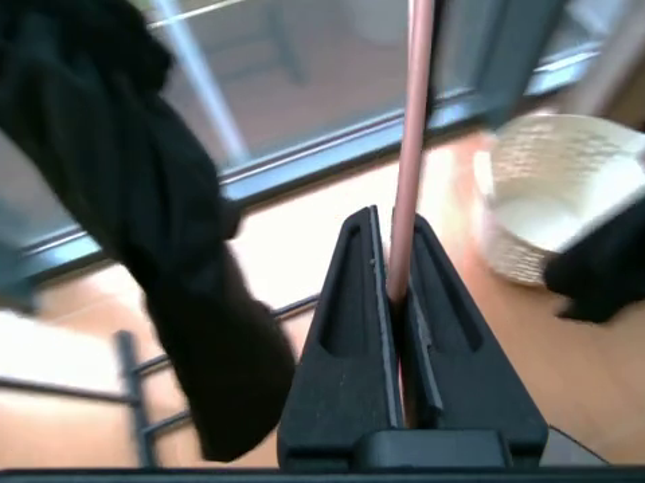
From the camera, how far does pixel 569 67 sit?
1442 mm

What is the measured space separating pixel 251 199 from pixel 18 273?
0.704 meters

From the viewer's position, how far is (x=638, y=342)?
3.678 feet

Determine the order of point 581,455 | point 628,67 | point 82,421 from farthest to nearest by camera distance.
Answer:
point 82,421 → point 628,67 → point 581,455

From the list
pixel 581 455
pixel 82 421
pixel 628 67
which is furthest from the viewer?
pixel 82 421

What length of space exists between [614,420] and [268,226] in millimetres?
1099

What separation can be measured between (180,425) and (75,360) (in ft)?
1.248

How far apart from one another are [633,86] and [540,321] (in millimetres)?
671

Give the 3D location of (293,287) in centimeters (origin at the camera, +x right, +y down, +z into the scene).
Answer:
(-8.3, 13.6, 130.4)

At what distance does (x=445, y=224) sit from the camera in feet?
4.344

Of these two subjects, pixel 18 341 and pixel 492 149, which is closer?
pixel 492 149

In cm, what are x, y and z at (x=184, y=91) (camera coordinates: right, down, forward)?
(-33.5, -36.7, 109.3)

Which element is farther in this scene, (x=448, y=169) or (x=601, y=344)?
(x=448, y=169)

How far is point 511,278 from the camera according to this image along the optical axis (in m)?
1.174

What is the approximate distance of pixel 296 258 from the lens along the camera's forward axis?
1.342 m

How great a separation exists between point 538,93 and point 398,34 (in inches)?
23.35

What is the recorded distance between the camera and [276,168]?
4.652 ft

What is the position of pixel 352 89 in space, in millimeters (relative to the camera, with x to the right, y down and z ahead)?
(89, -443, 1266)

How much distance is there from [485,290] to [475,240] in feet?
0.479

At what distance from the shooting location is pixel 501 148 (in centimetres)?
109.7

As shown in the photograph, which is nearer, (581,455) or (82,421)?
(581,455)

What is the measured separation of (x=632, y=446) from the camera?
40.37 inches

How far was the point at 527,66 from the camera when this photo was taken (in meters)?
1.121
